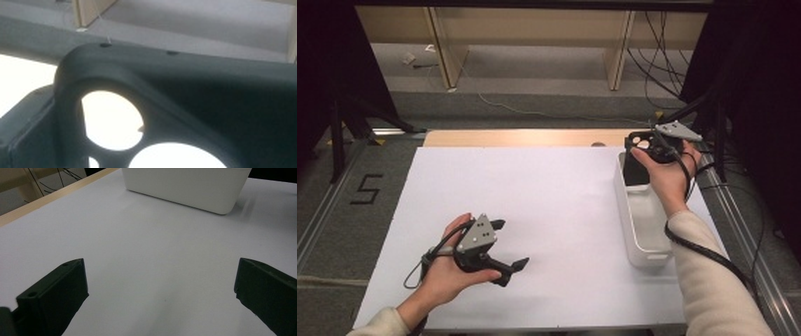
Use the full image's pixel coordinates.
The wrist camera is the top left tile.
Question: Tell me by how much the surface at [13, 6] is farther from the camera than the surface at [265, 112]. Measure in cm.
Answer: About 194.7cm

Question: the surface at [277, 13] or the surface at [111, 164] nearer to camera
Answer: The surface at [111, 164]

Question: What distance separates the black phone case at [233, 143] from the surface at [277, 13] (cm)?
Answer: About 215.9cm

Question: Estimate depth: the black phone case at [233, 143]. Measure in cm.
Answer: About 7.9cm

